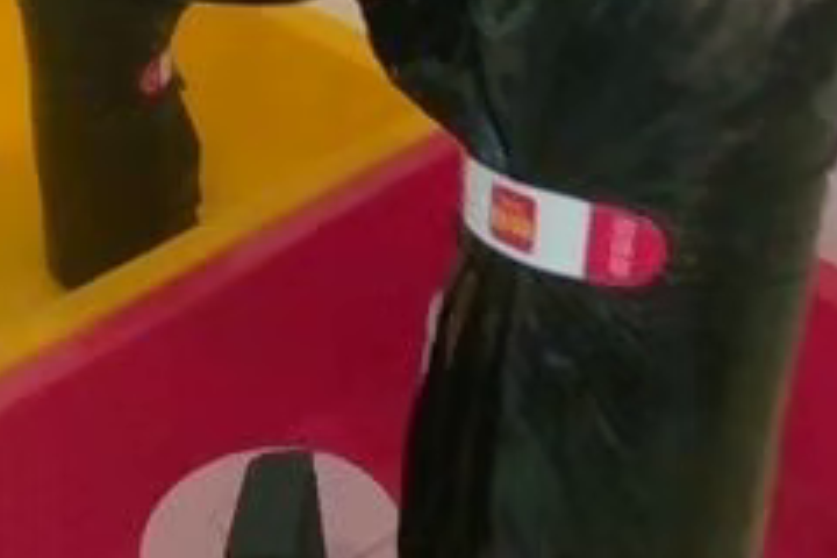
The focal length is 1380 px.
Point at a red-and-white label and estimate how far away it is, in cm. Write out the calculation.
Position in the image: (566, 228)
Edges: (462, 202), (665, 266)
Size in pixels = √((665 − 462)² + (266 − 202)²) = 213 px
Real size ≈ 2.8 cm
Distance = focal length × real size ÷ size in pixels = 1380 × 2.8 ÷ 213 = 18.1 cm
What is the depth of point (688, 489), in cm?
18.4
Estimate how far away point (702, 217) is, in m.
0.17
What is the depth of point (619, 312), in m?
0.17
